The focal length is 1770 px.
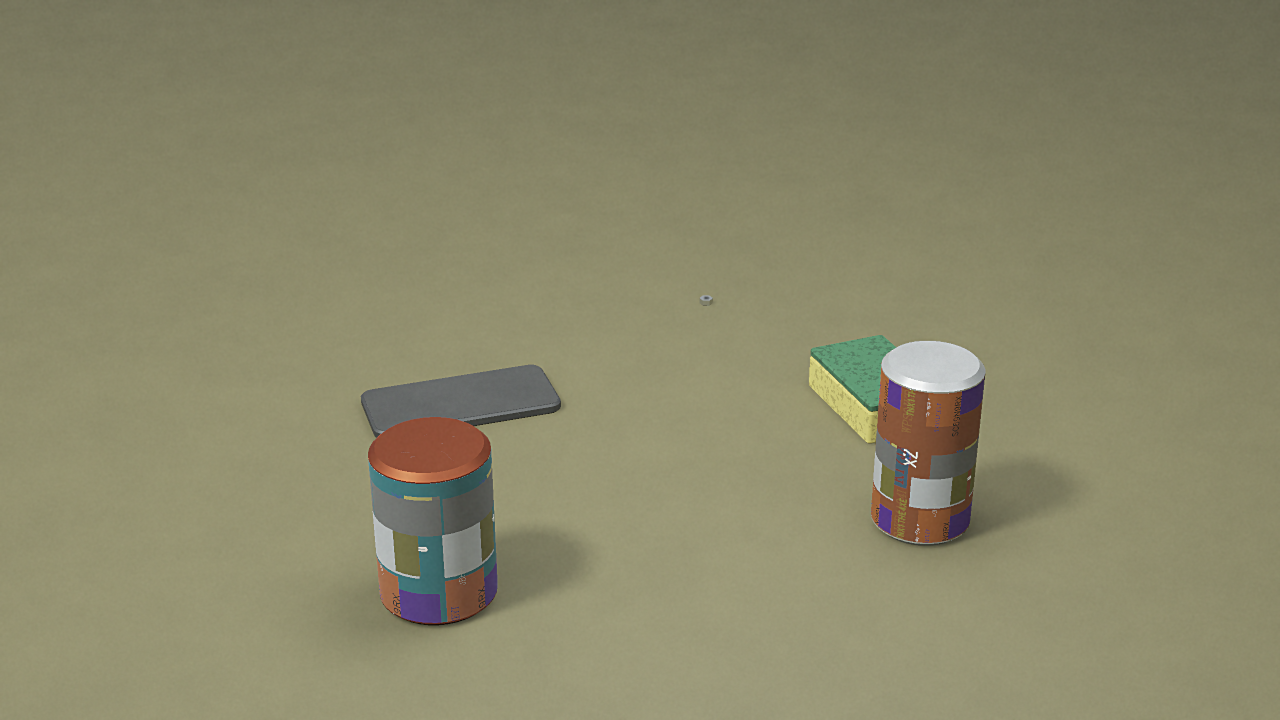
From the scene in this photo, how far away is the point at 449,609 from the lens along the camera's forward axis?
1.082m

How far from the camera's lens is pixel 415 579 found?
1.071 metres

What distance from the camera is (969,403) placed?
3.672 feet

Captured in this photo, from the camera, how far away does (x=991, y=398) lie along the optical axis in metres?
1.342

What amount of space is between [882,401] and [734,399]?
218 millimetres

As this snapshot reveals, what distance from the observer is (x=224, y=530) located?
1.184 meters

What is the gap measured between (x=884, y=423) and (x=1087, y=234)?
1.812ft

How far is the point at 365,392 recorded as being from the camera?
1334mm

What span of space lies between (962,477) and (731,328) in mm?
344

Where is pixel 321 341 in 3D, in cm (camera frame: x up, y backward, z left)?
(1.5, -142.5, 25.6)

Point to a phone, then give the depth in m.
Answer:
(464, 398), 1.326 m

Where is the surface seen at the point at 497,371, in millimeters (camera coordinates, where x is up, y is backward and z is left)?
(-9, -1363, 110)

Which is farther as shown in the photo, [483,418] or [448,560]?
[483,418]

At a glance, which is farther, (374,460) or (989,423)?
(989,423)

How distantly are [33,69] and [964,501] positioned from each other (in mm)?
1319

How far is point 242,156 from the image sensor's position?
1.782 meters

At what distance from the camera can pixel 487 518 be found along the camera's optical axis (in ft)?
3.531

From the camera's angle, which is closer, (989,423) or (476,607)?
(476,607)
